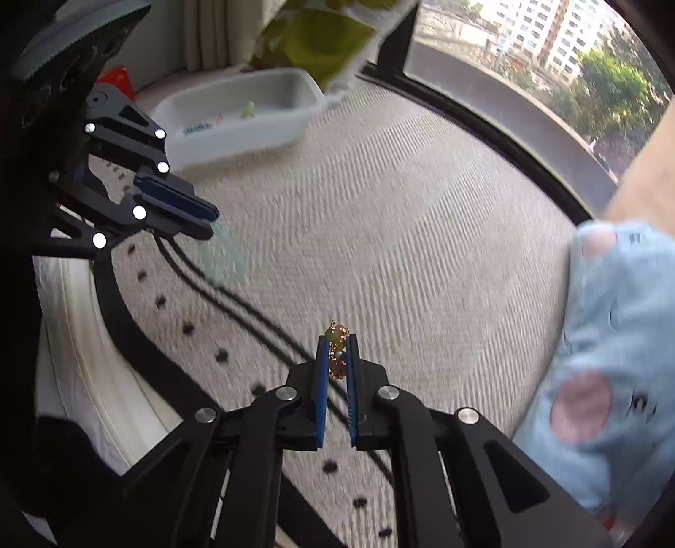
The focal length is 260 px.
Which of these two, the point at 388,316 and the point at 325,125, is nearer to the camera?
the point at 388,316

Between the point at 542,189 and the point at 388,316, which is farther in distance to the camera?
the point at 542,189

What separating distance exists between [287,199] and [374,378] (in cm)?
26.2

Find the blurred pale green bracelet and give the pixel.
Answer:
(223,252)

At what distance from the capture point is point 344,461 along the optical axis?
0.610ft

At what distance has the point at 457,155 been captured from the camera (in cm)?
38.0

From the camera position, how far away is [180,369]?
0.677 feet

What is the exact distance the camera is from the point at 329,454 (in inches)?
7.41

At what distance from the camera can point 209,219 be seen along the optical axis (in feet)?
0.484

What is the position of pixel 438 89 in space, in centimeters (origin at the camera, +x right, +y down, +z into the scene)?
(24.6, -45.5, 45.4)

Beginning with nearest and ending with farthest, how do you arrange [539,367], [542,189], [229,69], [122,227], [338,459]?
1. [122,227]
2. [338,459]
3. [539,367]
4. [542,189]
5. [229,69]

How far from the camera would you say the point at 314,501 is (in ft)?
0.544

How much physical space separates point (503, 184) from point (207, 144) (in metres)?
0.477

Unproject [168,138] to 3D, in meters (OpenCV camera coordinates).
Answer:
(-0.299, -0.255, 0.344)

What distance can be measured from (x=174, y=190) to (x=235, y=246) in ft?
0.473

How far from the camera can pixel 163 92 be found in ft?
1.542

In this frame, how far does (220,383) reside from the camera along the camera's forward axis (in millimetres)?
207

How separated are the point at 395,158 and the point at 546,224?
299mm

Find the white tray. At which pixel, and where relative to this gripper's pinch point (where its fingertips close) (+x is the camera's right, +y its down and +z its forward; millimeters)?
[252, 138], offset (-115, -234, 181)
